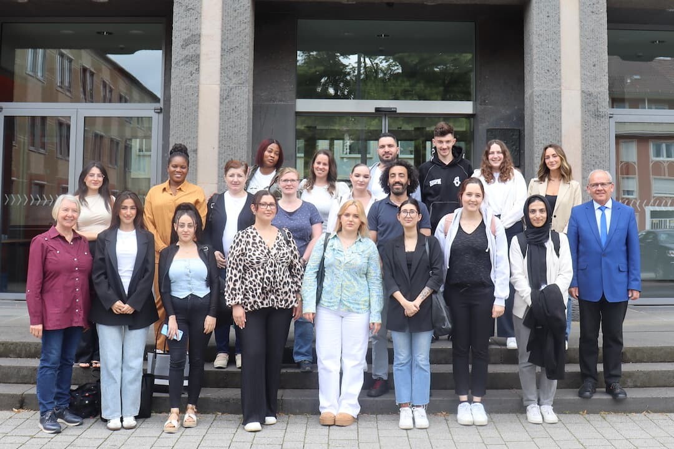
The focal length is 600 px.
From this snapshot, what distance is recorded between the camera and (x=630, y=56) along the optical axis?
32.1 feet

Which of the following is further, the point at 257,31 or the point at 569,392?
the point at 257,31

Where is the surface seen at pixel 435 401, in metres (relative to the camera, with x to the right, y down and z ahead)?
(0.88, 1.57, 5.33)

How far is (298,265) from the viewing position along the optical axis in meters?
5.10

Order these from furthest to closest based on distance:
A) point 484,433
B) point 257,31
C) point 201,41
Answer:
point 257,31, point 201,41, point 484,433

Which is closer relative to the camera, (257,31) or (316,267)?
(316,267)

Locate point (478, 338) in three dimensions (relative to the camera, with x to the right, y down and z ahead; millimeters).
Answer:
(1185, 960, 5027)

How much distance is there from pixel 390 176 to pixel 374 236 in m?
0.57

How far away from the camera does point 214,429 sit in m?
4.91

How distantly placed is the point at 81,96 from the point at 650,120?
363 inches

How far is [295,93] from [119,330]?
209 inches

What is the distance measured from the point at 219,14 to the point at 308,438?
5.54m

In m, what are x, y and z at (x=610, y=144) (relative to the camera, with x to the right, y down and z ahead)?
(4.27, -1.24, 9.38)

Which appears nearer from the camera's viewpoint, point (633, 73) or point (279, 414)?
point (279, 414)

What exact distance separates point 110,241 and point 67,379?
3.93ft

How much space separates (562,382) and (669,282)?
5.14 m

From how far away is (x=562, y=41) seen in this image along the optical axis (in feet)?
25.6

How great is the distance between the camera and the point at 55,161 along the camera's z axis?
9672 mm

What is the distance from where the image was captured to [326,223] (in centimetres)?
591

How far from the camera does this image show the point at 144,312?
503cm

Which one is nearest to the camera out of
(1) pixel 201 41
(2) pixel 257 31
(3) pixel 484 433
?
(3) pixel 484 433

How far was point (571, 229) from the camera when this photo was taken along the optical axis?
18.0 feet

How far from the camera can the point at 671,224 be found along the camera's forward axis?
9.75 m
